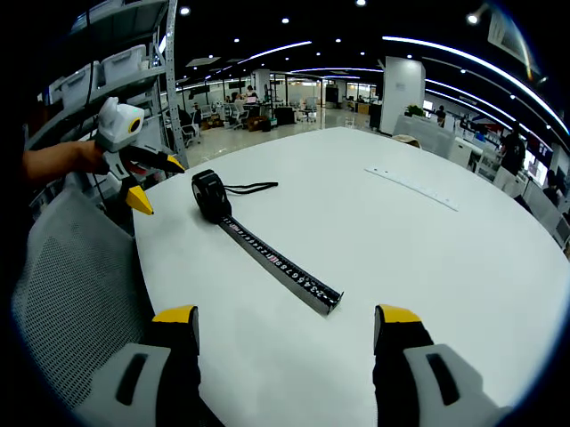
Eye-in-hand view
The point at 193,77 lies at roughly 451.3 cm from the camera.
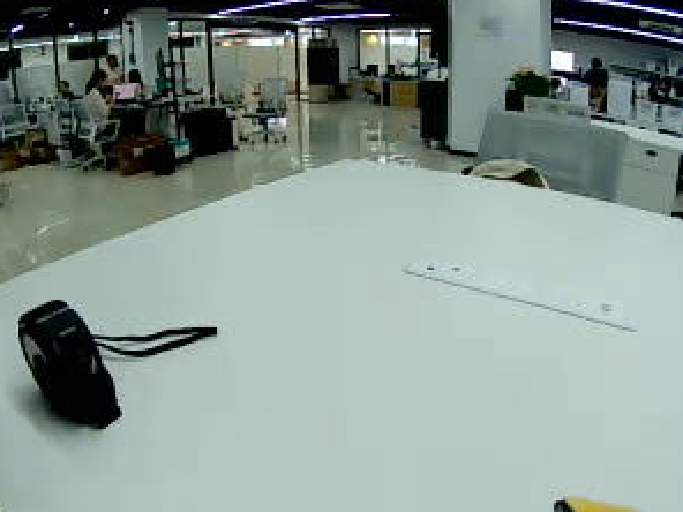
The point at 158,95 lies at roughly 538.6 cm from the camera.
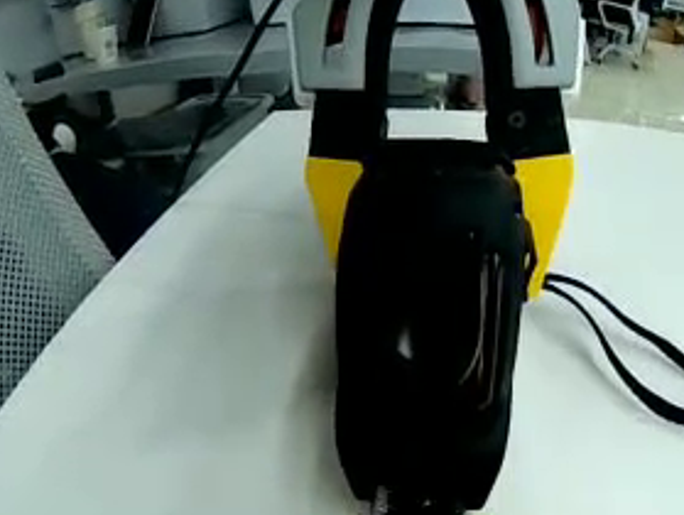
The point at 239,253 lies at roughly 26.1 cm from the camera.
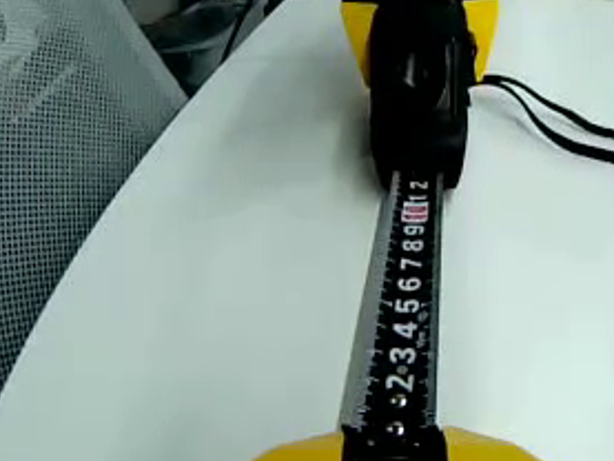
The point at 575,289 lies at roughly 16.7 cm from the camera.
